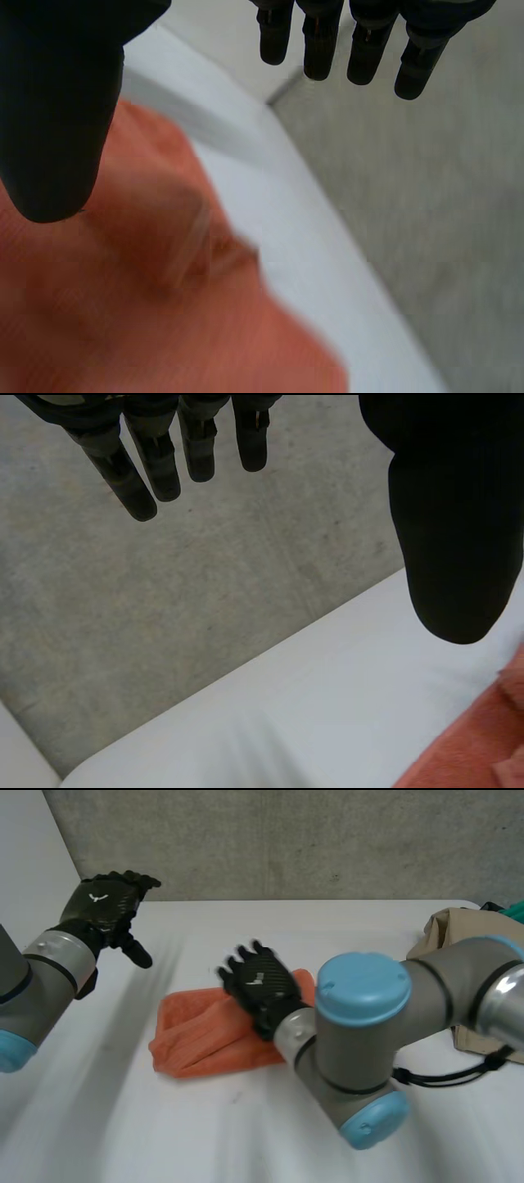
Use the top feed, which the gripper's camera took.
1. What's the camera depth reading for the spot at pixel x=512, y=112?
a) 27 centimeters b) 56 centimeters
b)
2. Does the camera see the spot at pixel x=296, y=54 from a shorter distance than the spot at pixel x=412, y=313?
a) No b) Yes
a)
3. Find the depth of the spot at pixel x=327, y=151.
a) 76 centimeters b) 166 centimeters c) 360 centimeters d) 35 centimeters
a)
